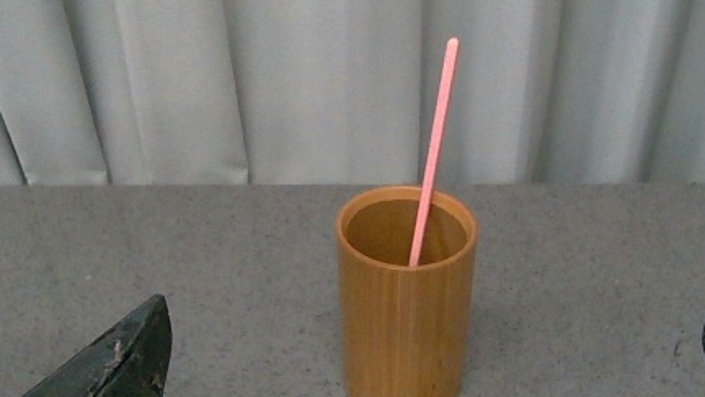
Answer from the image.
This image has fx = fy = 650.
> How far should you strafe to line up with the chopstick at (433,151), in cm? Count right as positive.
+2.9
> how far the holder at (405,332) from gripper fingers
In cm, please.
27.8
> How far ahead of the fingertips is the chopstick at (433,151), measured along the gripper's pointing direction, in cm?
27.4
